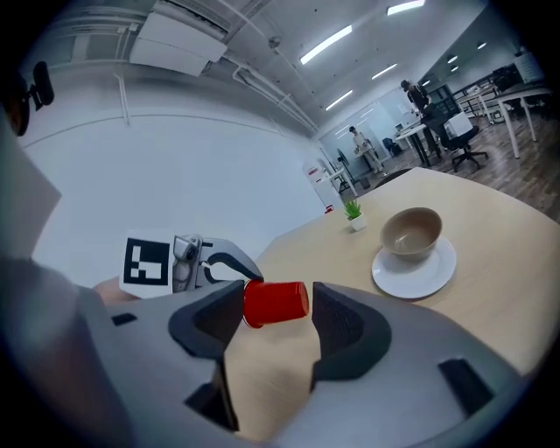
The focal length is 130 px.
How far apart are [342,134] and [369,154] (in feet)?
4.343

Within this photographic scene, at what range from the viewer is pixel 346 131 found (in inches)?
160.35

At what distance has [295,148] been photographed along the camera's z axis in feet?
9.207

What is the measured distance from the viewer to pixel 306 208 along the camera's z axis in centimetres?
181.0

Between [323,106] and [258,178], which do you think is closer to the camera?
[258,178]

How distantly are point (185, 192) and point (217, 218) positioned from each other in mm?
259

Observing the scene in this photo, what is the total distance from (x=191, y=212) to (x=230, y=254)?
0.676 m

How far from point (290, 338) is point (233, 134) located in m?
1.763

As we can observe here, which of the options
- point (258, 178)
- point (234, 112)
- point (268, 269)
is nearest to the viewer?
point (268, 269)

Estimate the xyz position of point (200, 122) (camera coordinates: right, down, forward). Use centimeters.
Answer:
(-79.3, -97.4, 103.8)

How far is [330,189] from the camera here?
2.392m

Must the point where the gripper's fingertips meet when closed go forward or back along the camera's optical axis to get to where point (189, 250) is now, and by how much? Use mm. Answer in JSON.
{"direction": "forward", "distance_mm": 39}

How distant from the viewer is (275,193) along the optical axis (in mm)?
1405

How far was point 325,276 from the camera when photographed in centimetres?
31.5

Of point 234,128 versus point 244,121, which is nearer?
point 234,128

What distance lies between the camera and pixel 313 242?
53.5cm

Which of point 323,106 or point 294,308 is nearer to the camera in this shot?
point 294,308

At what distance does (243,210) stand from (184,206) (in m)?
0.425

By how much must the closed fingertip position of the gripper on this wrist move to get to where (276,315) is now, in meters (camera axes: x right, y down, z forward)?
(0.004, 0.067, 0.037)

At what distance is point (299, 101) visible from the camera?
11.830ft

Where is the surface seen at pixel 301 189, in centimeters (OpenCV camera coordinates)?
(33.2, -45.1, 198.3)

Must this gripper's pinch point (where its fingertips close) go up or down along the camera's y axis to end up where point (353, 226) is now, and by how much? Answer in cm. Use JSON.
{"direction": "up", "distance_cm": 2.9}

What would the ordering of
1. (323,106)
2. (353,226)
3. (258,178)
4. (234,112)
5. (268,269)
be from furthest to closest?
1. (323,106)
2. (234,112)
3. (258,178)
4. (268,269)
5. (353,226)

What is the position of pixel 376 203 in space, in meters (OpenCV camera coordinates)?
(0.391, -0.062, 0.463)

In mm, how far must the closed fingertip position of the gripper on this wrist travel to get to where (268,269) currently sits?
493

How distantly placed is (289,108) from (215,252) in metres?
3.706

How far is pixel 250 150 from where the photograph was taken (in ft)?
4.765
